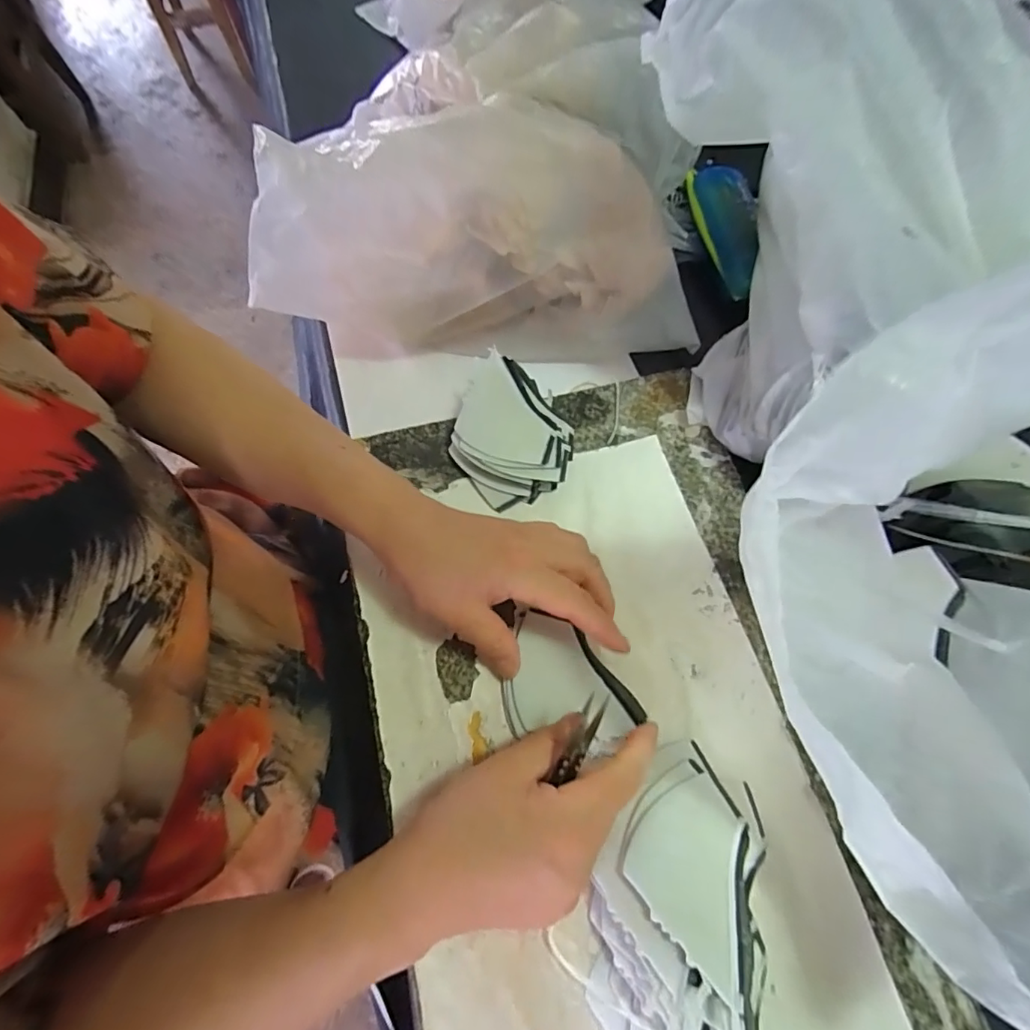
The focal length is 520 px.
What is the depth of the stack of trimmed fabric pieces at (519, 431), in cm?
39.3
